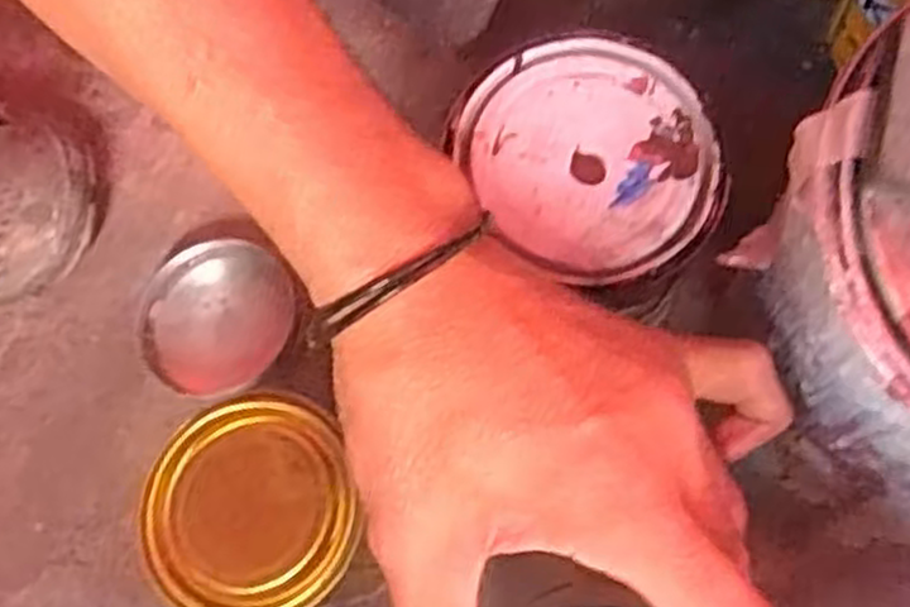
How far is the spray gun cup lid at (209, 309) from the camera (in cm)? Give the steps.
Endpoints: (218, 237), (218, 400)
Real span ≈ 7.8 cm
Span in pixels = 400 - 237 = 163 px
Focal length ≈ 950 px
Depth = focal length × real span / span in pixels = 950 × 7.8 / 163 = 45.5 cm
